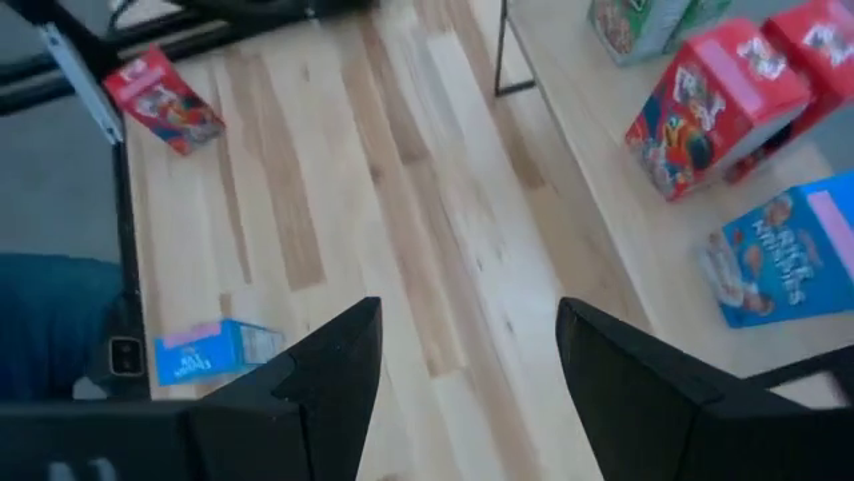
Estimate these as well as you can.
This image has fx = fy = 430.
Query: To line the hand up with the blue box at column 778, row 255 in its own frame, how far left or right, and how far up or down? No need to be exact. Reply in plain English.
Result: The sideways and vertical offset from the gripper's axis to the blue box at column 778, row 255 is 21 centimetres to the right and 4 centimetres down.
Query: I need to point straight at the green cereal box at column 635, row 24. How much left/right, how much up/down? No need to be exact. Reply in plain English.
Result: For the TCP to aim directly at the green cereal box at column 635, row 24, the required in-plane correction is 16 centimetres to the right and 10 centimetres up.
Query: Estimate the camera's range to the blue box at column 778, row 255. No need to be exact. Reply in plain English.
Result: Along the camera's viewing axis, the blue box at column 778, row 255 is 27 centimetres out.
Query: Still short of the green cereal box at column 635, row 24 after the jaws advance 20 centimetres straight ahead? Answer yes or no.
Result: yes
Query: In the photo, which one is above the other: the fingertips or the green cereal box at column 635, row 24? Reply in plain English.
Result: The green cereal box at column 635, row 24 appears above the fingertips in the photo.
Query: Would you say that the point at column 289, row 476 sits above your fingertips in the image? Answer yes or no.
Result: No.
